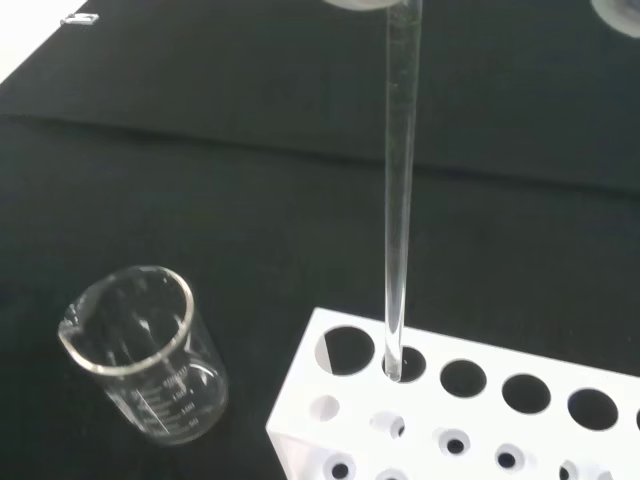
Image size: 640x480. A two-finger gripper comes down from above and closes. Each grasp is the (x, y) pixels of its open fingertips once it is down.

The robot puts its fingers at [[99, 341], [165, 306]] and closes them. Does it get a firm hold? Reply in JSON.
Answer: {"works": false, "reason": "too_narrow"}

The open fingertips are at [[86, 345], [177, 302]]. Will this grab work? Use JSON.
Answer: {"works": false, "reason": "too_narrow"}

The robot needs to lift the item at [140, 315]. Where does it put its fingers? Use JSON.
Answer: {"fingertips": [[69, 389], [213, 301]]}

